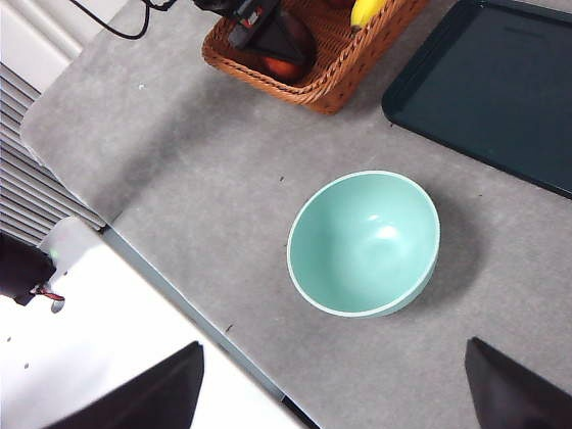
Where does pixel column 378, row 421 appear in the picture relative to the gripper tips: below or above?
Below.
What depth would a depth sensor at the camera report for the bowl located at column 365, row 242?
401 mm.
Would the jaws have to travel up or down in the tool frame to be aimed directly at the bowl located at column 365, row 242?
Down.
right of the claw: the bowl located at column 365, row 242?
Yep.
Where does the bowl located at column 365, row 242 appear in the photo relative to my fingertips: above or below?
Above.
